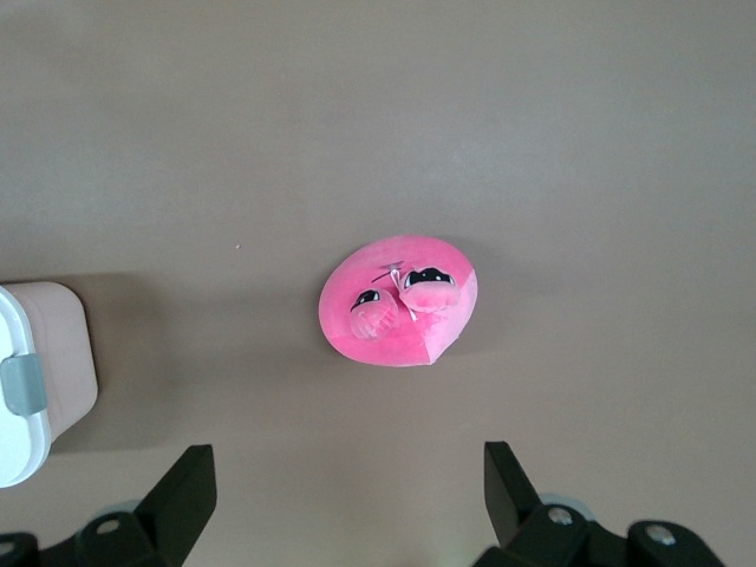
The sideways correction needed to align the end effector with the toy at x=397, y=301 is 3.0 cm right.
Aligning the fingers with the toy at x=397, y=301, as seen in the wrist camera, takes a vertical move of 1.0 cm up.
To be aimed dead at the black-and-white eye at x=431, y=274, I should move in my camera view up.
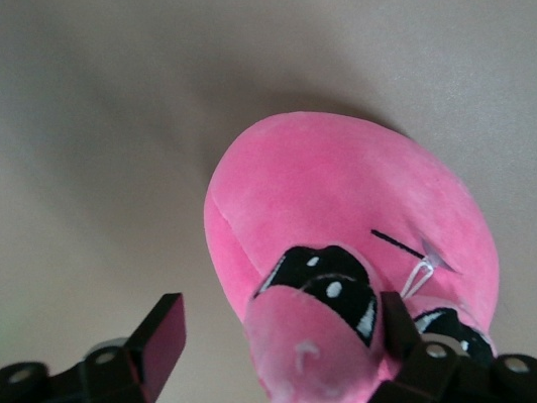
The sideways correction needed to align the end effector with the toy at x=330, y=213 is 2.1 cm right.
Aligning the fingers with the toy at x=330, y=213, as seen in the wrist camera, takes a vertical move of 3.5 cm up.
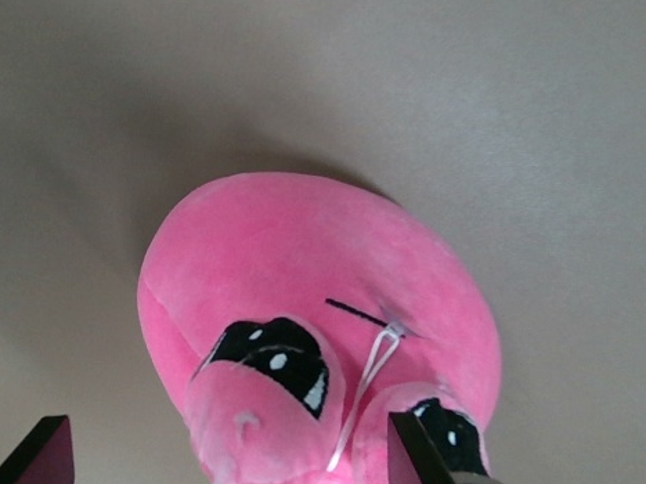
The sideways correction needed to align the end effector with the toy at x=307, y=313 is 2.6 cm right.
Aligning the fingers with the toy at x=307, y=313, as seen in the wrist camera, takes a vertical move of 2.7 cm up.
